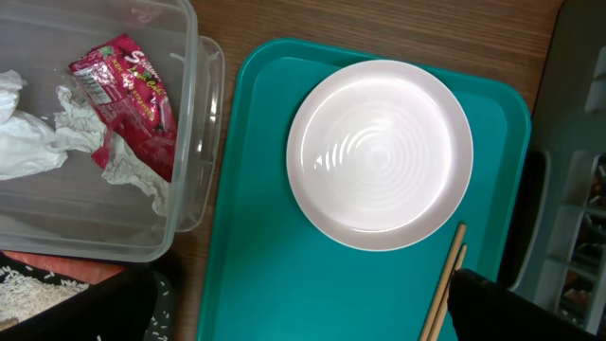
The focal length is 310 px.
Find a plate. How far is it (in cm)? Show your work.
Position in the image: (380, 148)
Edge pixels: (379, 61), (379, 250)
Apparent size = 250 - 61 = 189 px
Actual size ≈ 18.7 cm
Distance from the camera = focal length × actual size / apparent size = 310 × 18.7 / 189 = 30.7 cm
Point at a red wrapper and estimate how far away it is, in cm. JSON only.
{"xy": [115, 72], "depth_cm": 27.0}
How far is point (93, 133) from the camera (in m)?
0.264
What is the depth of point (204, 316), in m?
0.314
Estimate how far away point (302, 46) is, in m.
0.296
